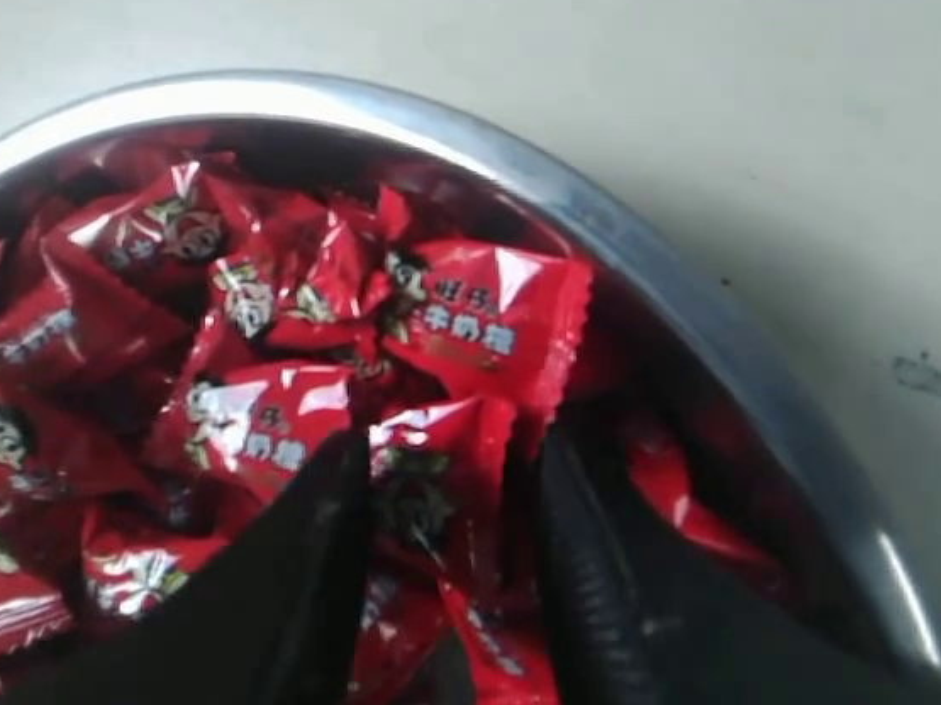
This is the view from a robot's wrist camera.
Distance from the end of the fingers to the steel bowl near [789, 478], please. Report lengths in centimetres. Answer in a sentence.

I estimate 4.5 cm.

How far to the side of the end effector does the red candy near [438, 455] lie, in centimetres? Tell me briefly.

About 0.3 cm left, I think.

